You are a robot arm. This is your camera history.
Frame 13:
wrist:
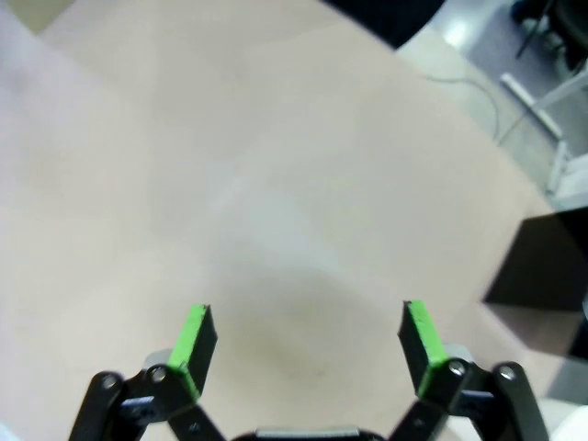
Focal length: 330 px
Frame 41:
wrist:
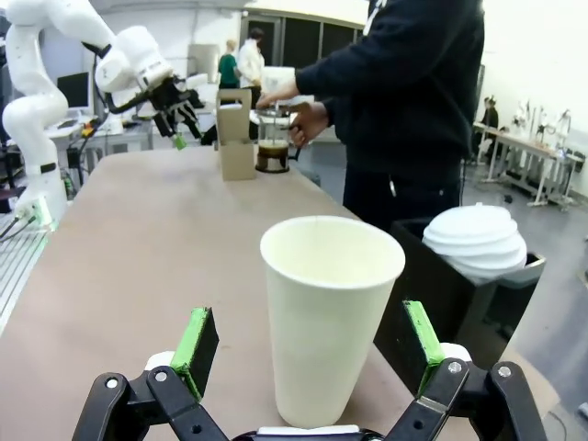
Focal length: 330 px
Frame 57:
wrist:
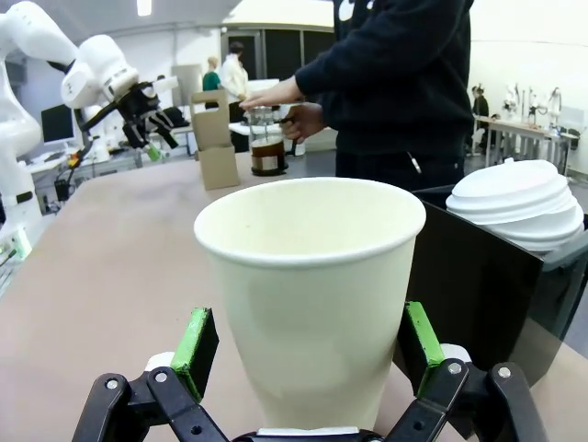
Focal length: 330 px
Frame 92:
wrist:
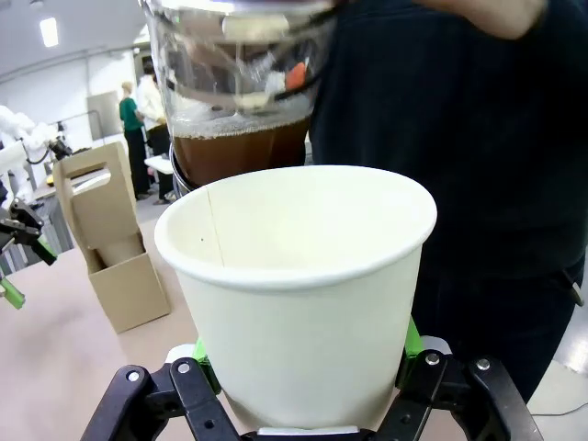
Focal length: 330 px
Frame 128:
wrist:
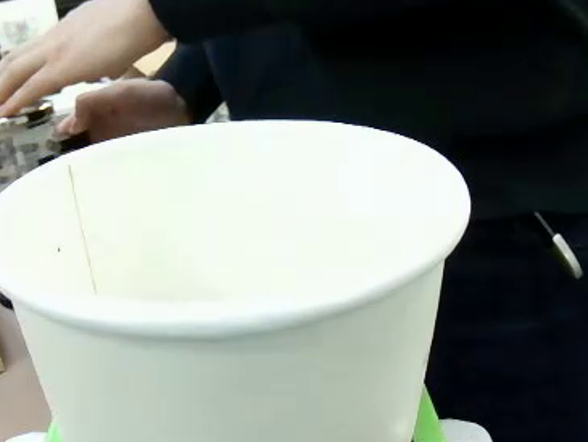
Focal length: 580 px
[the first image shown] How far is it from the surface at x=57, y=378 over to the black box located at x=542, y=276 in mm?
478 millimeters

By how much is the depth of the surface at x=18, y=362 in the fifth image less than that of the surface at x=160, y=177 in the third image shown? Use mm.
509 millimeters

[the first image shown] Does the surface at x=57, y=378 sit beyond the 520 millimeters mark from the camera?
nope

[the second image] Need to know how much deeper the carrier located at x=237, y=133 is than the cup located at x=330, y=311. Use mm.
717 millimeters

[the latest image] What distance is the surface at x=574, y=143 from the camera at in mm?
333 millimeters

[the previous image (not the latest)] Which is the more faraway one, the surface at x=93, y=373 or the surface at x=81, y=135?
the surface at x=81, y=135

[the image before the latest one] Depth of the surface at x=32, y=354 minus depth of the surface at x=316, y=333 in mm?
265 millimeters

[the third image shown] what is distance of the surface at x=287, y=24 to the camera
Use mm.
5846 millimeters

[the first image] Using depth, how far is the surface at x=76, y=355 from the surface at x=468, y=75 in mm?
1788 millimeters

